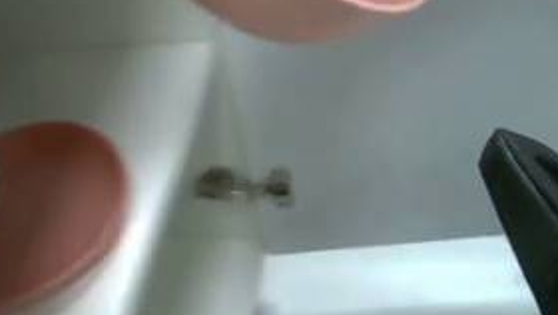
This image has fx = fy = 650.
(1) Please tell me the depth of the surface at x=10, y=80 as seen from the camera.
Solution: 24 in
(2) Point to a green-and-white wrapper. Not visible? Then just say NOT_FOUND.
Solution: NOT_FOUND
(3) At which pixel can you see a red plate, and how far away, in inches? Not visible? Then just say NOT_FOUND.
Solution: x=40, y=208, 17 in
